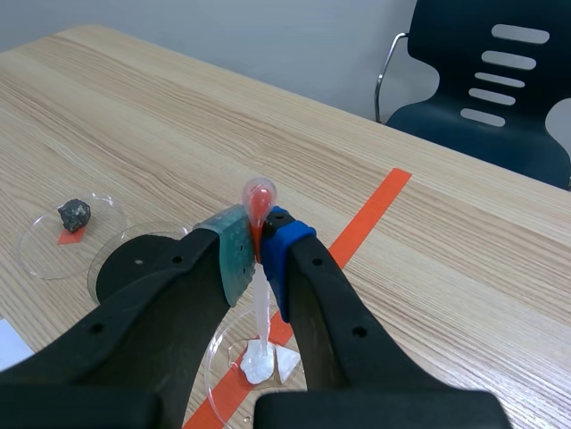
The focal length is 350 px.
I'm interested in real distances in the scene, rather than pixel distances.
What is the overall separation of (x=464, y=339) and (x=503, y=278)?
0.219ft

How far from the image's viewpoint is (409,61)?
919mm

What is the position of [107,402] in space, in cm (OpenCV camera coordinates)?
(-2.1, 2.1, 3.9)

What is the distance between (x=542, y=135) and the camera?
0.83m

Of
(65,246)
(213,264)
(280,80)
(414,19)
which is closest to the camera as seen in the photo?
(213,264)

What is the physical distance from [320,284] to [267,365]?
0.558 ft

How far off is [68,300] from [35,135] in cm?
25.9

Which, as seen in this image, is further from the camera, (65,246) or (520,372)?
(65,246)

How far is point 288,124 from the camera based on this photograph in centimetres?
41.5

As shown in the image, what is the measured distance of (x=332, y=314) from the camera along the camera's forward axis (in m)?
0.07

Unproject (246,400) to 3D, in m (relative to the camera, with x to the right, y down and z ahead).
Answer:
(-0.028, 0.119, 0.220)

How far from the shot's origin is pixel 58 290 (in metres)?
0.28

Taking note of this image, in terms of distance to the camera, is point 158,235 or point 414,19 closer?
point 158,235

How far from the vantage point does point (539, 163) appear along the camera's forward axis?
30.98 inches

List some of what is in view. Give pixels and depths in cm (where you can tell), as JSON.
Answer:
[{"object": "clear petri dish", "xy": [212, 358]}, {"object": "white mineral", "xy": [268, 362], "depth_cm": 22.3}, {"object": "clear dropper", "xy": [260, 308]}]

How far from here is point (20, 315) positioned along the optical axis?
26.2cm

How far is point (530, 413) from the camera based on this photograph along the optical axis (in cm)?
21.3

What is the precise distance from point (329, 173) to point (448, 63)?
66.1 centimetres
